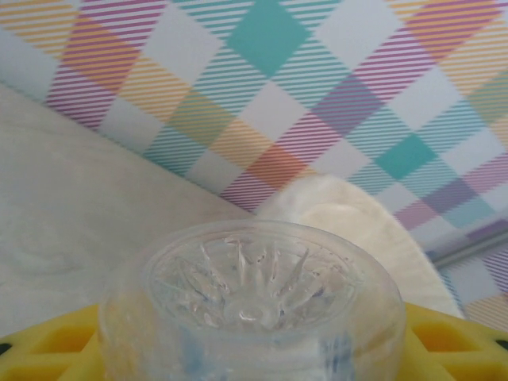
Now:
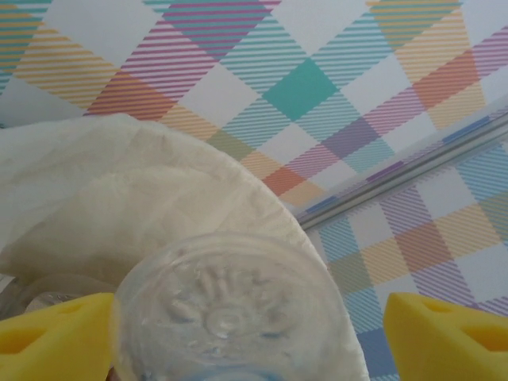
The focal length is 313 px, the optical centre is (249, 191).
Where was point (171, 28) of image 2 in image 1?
[314, 117]
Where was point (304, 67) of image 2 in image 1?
[409, 140]
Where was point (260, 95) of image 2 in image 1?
[372, 160]
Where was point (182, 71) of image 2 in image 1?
[315, 144]
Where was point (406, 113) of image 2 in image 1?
[504, 174]
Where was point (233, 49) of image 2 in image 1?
[354, 129]
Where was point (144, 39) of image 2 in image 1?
[295, 124]
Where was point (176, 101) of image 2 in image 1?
[308, 165]
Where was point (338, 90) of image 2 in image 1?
[436, 156]
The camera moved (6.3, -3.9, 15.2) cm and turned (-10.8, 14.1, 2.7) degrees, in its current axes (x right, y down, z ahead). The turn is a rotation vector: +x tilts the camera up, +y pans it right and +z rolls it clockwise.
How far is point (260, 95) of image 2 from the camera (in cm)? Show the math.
Same point in image 1: (372, 160)
Lens distortion: small
Corrected for the turn = (372, 160) rotated by (10.8, -14.1, -2.7) degrees = (289, 98)
Shift in x = 289 - 260 = 29 px
Pixels from centre = 289 - 249 = 40 px
Depth = (focal length * move right - pixels from centre * move ahead) / shift = (313 * 6.3 - 40 * 15.2) / 29 = (1971.9 - 608) / 29 = 1363.9 / 29 = 47.0 cm
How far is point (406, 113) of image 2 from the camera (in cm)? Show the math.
Same point in image 1: (504, 174)
Lens distortion: small
Corrected for the turn = (504, 174) rotated by (10.8, -14.1, -2.7) degrees = (398, 111)
Shift in x = 398 - 406 = -8 px, too small to triangulate
Estimated depth ~ 55.7 cm
